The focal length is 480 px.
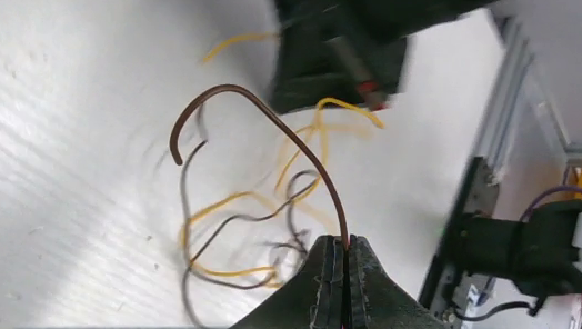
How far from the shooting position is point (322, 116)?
371 millimetres

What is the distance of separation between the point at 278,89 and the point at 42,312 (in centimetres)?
17.8

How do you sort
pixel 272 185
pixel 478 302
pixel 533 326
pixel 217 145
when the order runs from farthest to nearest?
1. pixel 533 326
2. pixel 478 302
3. pixel 272 185
4. pixel 217 145

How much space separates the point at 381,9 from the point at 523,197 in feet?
1.66

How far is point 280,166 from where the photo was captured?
34.4 cm

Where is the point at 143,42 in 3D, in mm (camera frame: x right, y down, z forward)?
(-80, -67, 280)

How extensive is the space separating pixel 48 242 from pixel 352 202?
22.2 centimetres

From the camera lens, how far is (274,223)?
34.0 cm

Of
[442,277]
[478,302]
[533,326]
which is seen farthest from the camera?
[533,326]

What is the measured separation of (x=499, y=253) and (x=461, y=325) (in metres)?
0.11

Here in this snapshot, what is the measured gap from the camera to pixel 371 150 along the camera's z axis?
1.338 ft

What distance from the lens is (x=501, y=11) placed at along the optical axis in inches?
24.23

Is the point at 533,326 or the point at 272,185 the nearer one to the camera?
the point at 272,185

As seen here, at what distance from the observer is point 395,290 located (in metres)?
0.09

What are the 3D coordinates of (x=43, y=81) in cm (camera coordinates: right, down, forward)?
(-11.7, -3.9, 24.6)

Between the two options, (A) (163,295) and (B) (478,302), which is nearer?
(A) (163,295)

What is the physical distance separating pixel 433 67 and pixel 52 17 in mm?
343

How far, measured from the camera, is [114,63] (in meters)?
0.27

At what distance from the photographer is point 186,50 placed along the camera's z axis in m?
0.30

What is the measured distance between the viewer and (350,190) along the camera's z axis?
0.39 metres

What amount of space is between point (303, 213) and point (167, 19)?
0.526ft

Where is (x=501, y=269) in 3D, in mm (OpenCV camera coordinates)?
(214, 107, 457)

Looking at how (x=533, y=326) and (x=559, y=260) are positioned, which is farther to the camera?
(x=533, y=326)
